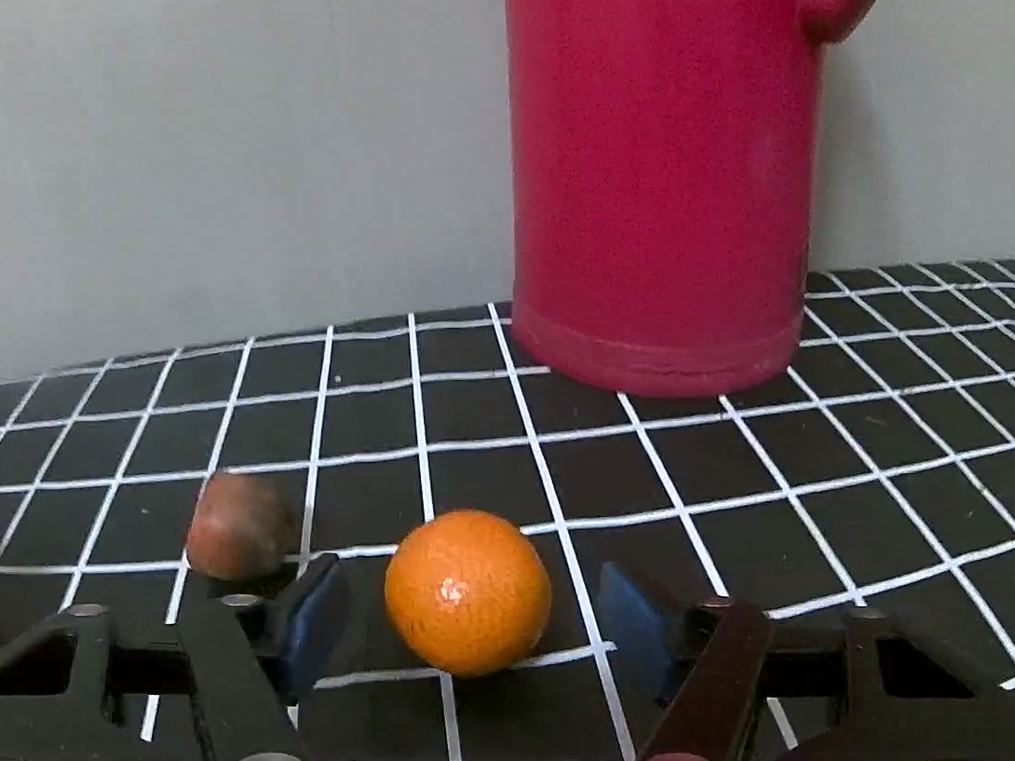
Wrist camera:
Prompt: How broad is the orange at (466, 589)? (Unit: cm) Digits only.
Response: 4

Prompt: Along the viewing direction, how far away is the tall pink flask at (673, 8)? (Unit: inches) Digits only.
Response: 8

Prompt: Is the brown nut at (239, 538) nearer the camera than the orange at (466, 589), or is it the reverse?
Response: orange

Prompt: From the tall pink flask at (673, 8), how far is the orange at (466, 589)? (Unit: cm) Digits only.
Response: 18

